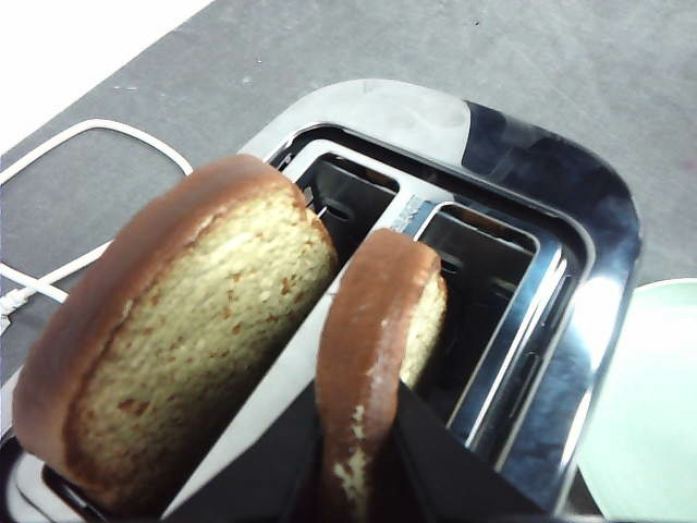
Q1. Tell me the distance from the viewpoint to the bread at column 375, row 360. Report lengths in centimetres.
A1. Roughly 8.4 cm

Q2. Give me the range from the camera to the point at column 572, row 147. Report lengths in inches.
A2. Roughly 7.5 in

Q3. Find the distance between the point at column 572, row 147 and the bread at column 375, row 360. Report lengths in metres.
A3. Roughly 0.145 m

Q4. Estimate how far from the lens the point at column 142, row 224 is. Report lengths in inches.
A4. Roughly 4.9 in

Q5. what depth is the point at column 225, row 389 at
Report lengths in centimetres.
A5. Roughly 16.2 cm

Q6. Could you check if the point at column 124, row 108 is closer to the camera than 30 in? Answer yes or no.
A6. Yes

